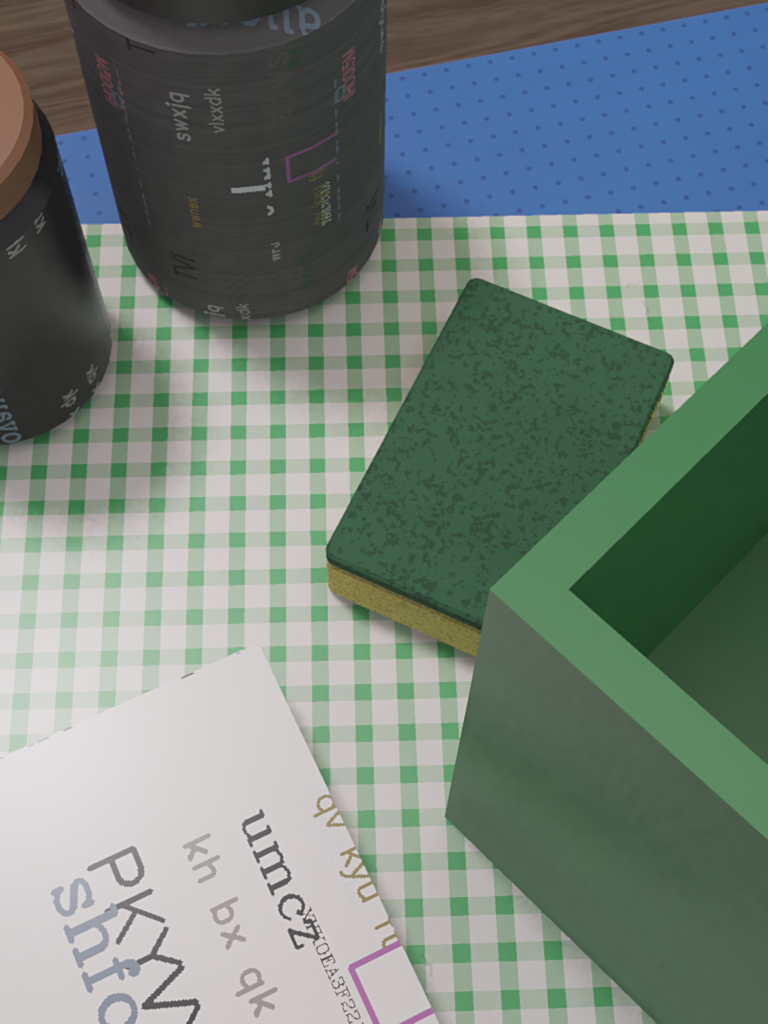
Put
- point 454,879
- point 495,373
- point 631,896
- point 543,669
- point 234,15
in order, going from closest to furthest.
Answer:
point 543,669 → point 631,896 → point 234,15 → point 454,879 → point 495,373

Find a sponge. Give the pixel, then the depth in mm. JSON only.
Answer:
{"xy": [489, 457], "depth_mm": 427}

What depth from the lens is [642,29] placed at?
53.7cm

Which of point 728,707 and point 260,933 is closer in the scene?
point 260,933

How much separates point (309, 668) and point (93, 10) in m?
0.19

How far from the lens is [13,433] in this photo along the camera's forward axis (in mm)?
449

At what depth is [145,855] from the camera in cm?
37.4

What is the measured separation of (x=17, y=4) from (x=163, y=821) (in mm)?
464

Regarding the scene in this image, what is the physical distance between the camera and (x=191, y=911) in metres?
0.37

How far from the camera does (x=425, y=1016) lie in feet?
1.17

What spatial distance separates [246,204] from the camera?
41.9cm

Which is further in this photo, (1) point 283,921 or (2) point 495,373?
(2) point 495,373

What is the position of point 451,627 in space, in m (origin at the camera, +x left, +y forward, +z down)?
(-0.019, 0.418, 0.033)

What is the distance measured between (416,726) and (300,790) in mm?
53

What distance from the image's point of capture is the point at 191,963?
36.2 centimetres

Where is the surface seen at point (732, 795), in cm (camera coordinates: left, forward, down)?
(-5.8, 24.2, 4.7)

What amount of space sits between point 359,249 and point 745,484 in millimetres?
180

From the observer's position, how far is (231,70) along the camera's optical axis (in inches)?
14.54
